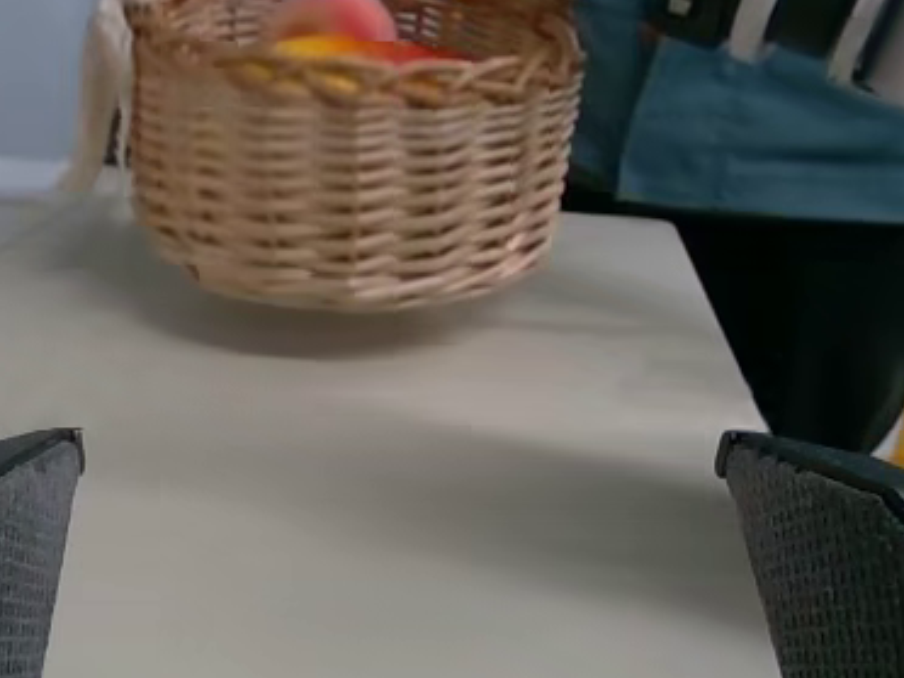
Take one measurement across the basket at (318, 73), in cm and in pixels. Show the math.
Actual size ~ 20.2 cm
Endpoints: (90, 37), (578, 114)
Size in pixels = sqrt((578 - 90)**2 + (114 - 37)**2) = 494 px
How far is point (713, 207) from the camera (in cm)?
70.6
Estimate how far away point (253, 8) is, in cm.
48.5
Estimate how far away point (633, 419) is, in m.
0.378
